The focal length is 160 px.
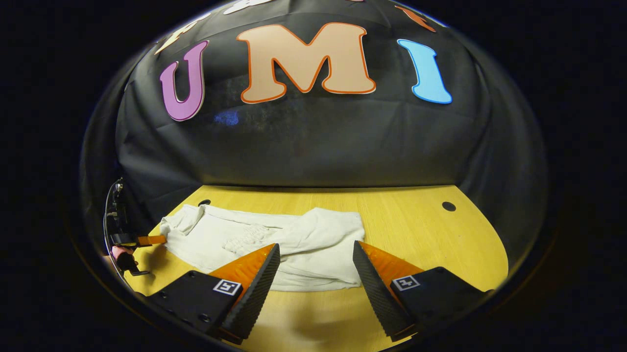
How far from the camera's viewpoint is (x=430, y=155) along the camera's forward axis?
41.4 cm

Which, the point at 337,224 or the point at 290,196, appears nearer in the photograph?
the point at 337,224

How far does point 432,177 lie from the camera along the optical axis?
46.5 centimetres

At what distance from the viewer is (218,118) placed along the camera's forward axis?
390 millimetres

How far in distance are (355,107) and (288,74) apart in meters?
0.21

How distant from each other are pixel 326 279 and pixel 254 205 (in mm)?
365

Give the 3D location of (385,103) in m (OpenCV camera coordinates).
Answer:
(0.197, -0.241, 0.354)

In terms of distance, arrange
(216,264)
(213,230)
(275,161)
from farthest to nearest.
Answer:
(275,161)
(213,230)
(216,264)

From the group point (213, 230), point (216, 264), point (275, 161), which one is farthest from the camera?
point (275, 161)

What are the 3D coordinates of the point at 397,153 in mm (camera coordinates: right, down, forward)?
(257, -94, 430)

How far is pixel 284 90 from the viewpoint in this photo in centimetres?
34.2

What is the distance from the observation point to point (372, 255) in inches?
4.45

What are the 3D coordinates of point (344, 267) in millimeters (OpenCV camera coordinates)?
(54, 179, 240)

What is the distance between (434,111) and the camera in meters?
0.33

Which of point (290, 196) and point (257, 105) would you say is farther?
point (290, 196)

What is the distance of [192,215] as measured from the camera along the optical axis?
0.39m

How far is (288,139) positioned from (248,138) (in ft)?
0.42

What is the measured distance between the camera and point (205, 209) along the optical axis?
433 mm

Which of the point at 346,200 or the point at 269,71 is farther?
the point at 346,200

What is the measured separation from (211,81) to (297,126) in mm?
332

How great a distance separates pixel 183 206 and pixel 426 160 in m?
0.89

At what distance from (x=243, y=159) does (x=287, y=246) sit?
36.8 centimetres

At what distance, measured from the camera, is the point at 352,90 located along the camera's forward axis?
0.34 metres
